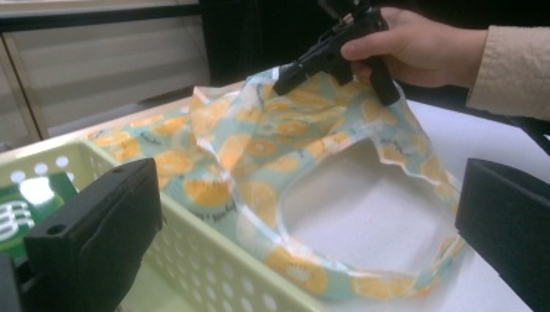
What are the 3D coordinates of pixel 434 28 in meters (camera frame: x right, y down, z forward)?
(0.162, -0.129, 0.317)

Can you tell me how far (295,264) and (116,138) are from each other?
11.95 inches

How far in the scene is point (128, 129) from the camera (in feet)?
1.460

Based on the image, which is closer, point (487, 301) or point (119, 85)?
point (487, 301)

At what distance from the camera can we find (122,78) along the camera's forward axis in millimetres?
1554

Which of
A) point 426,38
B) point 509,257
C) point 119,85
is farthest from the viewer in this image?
point 119,85

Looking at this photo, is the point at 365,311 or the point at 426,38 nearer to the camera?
the point at 365,311

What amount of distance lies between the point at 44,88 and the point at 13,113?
5.89 inches

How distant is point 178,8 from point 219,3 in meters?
0.239

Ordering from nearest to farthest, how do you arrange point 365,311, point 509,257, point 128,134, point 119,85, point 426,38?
point 509,257 → point 365,311 → point 426,38 → point 128,134 → point 119,85

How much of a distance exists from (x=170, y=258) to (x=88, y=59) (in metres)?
1.505

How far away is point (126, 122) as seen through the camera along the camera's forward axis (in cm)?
51.4

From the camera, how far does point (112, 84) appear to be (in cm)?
152.8

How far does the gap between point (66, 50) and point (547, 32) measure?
5.180 ft

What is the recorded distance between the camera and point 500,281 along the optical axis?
0.257 m

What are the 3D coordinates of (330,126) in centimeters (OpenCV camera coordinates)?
(6.4, -3.3, 36.3)

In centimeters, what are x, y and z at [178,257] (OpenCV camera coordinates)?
(-6.3, 6.6, 20.9)

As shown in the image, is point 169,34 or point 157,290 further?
point 169,34

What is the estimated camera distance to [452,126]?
50.0 cm

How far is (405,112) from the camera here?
384 mm

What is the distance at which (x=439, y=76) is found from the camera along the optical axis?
0.342m

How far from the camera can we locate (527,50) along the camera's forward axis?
294 millimetres

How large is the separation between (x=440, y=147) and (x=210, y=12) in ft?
4.135
